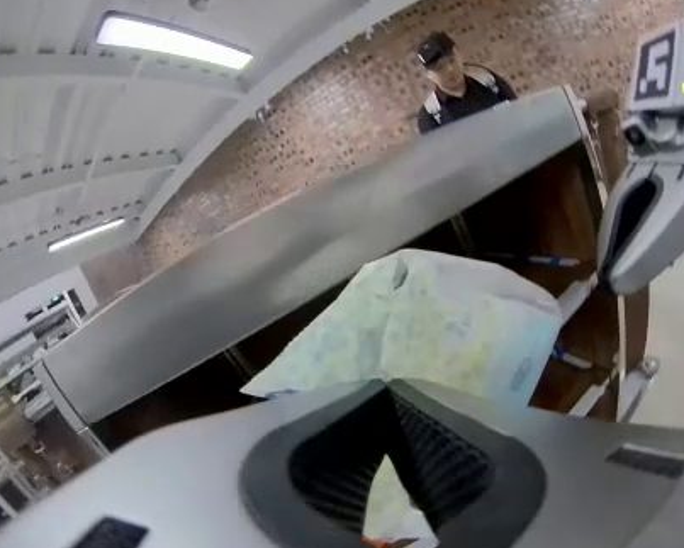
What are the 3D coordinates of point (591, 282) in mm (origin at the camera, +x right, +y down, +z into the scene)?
(413, 22, 313)

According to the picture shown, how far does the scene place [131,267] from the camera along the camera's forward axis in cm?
347.2

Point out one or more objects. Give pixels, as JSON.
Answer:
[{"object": "packet", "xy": [437, 326]}]

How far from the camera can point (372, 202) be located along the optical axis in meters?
0.197

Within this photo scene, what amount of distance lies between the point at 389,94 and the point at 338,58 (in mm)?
584

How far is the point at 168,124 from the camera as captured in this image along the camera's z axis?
221.3 centimetres

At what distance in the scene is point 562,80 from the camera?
1241 mm

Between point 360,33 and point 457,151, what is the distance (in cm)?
242.7

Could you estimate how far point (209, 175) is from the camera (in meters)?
2.728

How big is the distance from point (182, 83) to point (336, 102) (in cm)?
133.0

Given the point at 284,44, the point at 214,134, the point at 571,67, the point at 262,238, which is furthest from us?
the point at 214,134

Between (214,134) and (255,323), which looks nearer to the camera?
(255,323)

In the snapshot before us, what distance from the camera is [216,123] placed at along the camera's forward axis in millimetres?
2470

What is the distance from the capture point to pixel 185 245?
128.61 inches

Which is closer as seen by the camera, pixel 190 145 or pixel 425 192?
pixel 425 192

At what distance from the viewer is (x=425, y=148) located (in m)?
0.198

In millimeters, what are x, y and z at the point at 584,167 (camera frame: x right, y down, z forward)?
(373, -162, 273)

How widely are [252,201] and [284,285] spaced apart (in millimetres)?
2740
